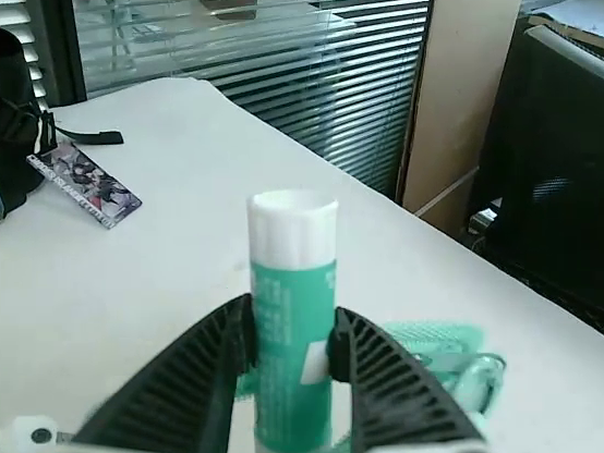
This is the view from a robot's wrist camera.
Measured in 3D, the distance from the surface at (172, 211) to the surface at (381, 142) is 0.79 meters.
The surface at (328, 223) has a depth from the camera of 0.12 meters.
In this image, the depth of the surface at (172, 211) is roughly 0.49 meters.
